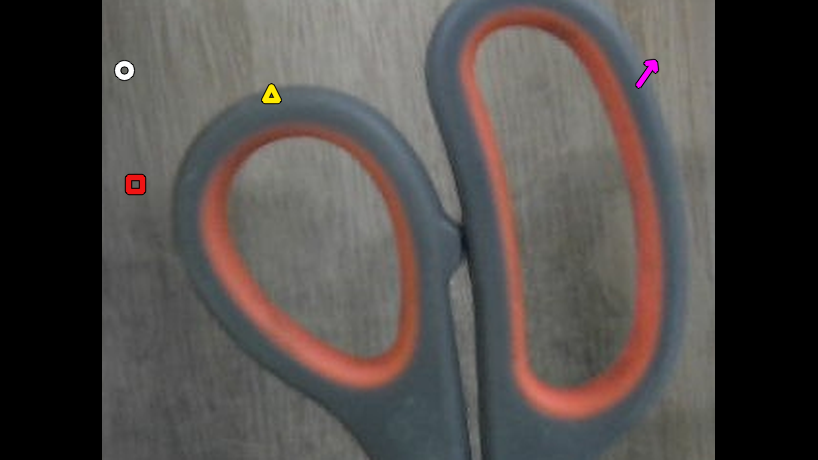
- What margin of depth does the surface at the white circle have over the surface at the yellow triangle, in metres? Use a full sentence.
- Behind the surface at the yellow triangle, at a greater camera distance, sits the surface at the white circle, by 0.055 meters.
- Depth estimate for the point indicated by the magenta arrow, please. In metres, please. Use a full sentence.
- The z-distance from the camera to the point indicated by the magenta arrow is 0.211 meters.
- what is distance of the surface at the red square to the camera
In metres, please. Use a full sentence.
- From the lens, the surface at the red square is about 0.203 meters away.
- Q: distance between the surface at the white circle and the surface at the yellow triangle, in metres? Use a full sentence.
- The surface at the yellow triangle lies at a distance from the surface at the white circle of about 0.070 meters.
